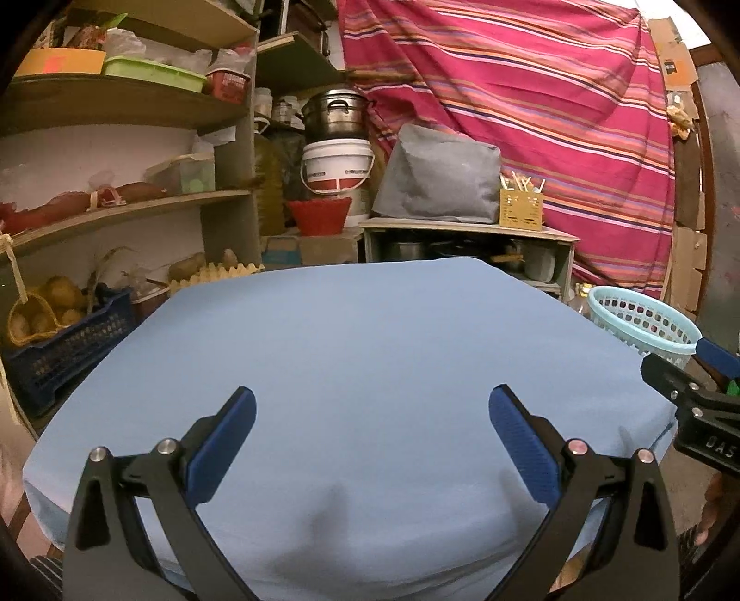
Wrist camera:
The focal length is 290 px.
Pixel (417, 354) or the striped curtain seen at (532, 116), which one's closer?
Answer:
Pixel (417, 354)
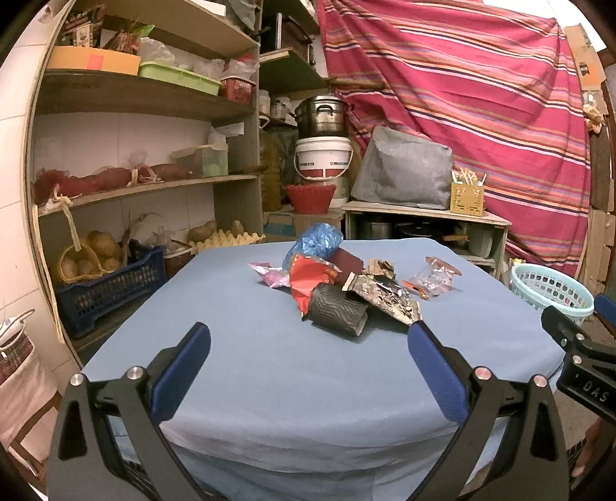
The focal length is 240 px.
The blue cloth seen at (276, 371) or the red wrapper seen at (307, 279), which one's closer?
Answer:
The blue cloth
